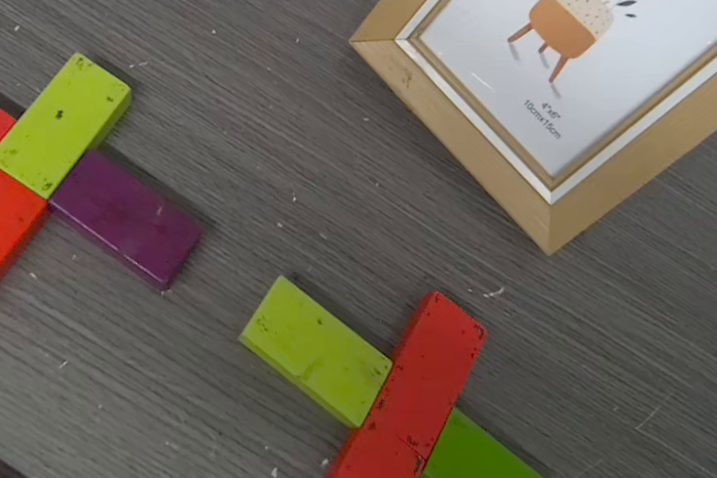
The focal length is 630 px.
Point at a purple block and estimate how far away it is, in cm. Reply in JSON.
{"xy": [105, 202], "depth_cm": 26.3}
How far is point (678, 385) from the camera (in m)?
0.309
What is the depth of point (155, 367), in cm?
25.9
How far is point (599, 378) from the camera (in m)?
0.300
